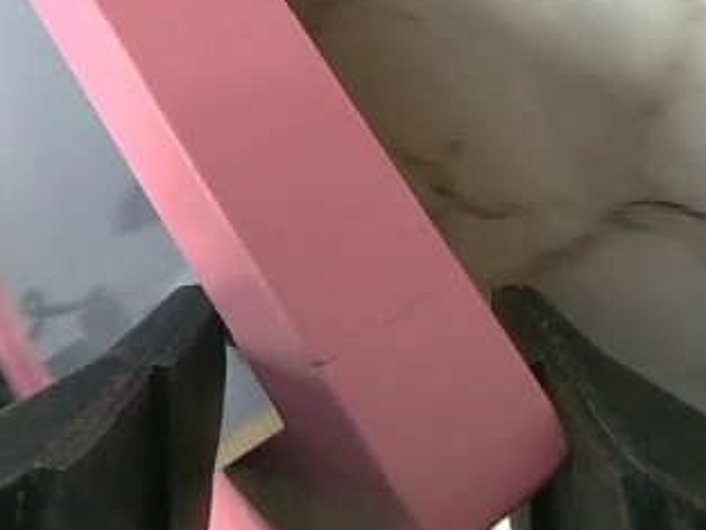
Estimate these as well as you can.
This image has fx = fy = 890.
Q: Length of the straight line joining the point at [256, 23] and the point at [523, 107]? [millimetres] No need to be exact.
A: 45 mm.
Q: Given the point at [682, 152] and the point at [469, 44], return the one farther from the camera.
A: The point at [469, 44].
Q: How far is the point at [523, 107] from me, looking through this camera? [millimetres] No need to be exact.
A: 134 mm.
